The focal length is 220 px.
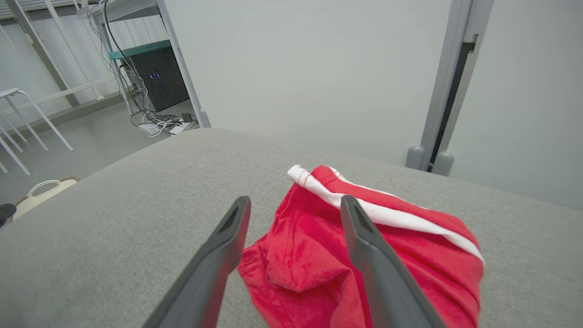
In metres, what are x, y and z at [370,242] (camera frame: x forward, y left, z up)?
(0.076, -0.027, -0.021)

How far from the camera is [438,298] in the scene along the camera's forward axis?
13.8 centimetres

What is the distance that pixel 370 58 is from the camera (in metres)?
0.573

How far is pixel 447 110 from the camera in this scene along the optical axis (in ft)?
1.785

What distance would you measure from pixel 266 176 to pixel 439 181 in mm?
253

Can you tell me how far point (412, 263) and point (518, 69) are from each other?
1.743ft

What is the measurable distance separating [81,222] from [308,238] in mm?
374

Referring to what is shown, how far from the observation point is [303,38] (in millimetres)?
649

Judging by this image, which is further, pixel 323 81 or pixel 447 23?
pixel 323 81

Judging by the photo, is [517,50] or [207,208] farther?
[517,50]

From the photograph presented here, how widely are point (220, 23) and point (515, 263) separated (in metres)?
0.989

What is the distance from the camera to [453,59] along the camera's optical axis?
480 millimetres

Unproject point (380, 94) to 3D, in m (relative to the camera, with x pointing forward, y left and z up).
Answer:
(0.604, -0.239, 0.234)

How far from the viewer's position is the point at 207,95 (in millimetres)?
1056

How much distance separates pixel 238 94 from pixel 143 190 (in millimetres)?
674

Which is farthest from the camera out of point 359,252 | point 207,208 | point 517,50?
point 517,50

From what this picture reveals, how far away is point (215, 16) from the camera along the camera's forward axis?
0.790 meters

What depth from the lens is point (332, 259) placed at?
0.475 ft

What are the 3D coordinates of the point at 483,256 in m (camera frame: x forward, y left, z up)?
(0.195, -0.170, -0.068)

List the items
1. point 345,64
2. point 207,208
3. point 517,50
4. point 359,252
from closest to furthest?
1. point 359,252
2. point 207,208
3. point 517,50
4. point 345,64

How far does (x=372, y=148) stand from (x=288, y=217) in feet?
1.927

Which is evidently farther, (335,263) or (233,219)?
(335,263)

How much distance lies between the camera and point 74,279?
0.797 feet
